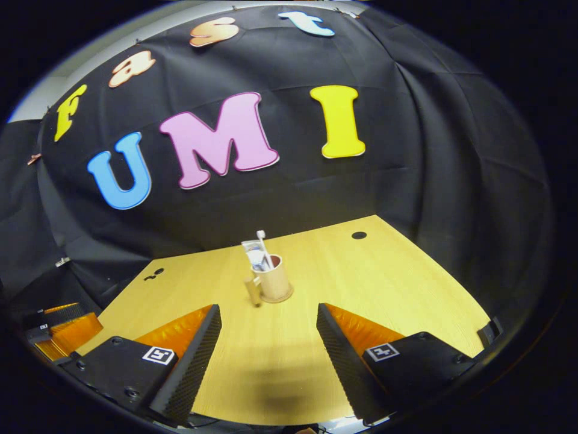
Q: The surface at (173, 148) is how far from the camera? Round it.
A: 53 centimetres
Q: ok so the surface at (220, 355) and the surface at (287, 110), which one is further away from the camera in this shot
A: the surface at (287, 110)
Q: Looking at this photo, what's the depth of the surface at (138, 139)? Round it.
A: 48 centimetres
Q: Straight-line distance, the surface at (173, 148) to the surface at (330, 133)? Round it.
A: 54 centimetres
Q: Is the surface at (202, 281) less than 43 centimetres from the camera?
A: no
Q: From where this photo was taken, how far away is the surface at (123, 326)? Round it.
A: 33 centimetres
